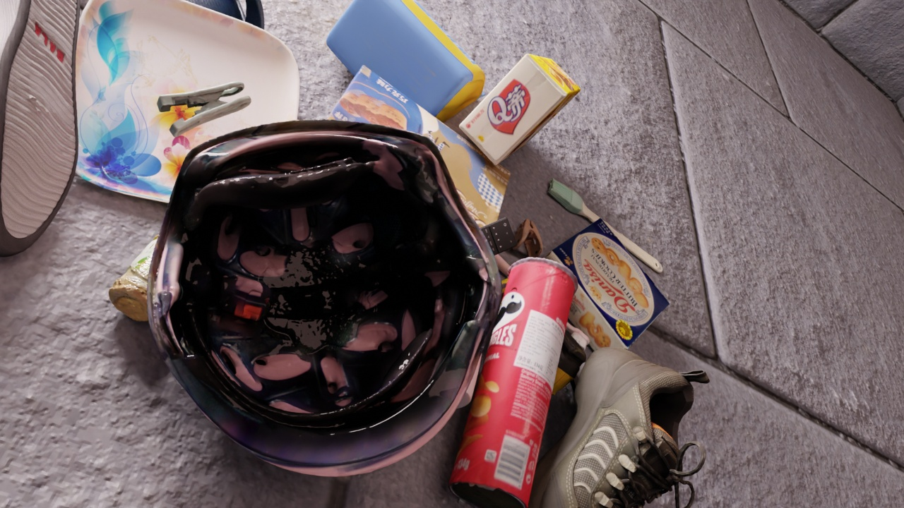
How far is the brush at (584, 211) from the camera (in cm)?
91.3
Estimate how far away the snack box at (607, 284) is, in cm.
80.3
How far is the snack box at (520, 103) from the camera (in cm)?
78.8
